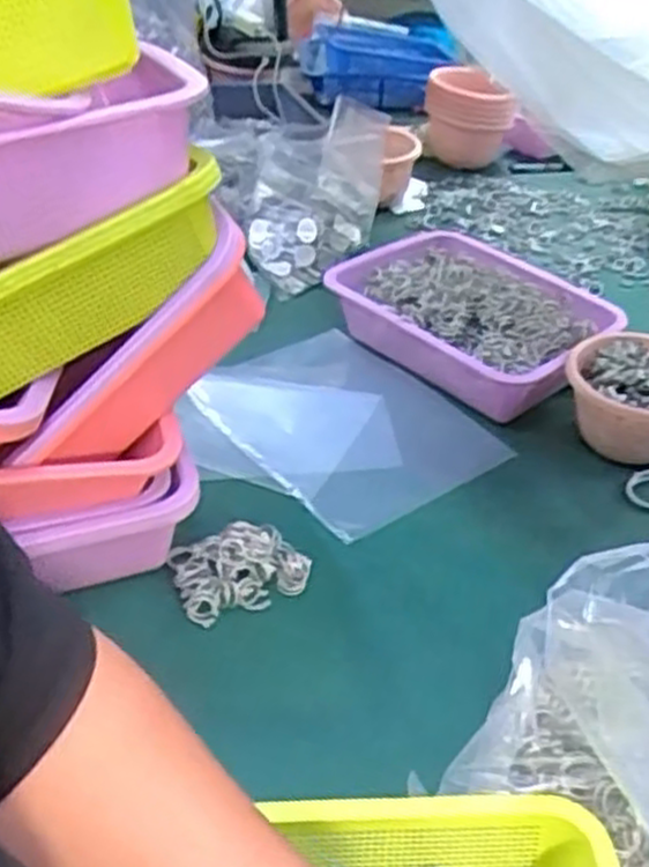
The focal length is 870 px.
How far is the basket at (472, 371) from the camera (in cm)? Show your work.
Edges: (331, 267), (565, 384)
True size ≈ 30.5 cm
Size in the image = √((565 - 331)² + (384 - 267)²) = 262 px
Depth = focal length · true size / size in the image = 870 · 30.5 / 262 = 101.3 cm
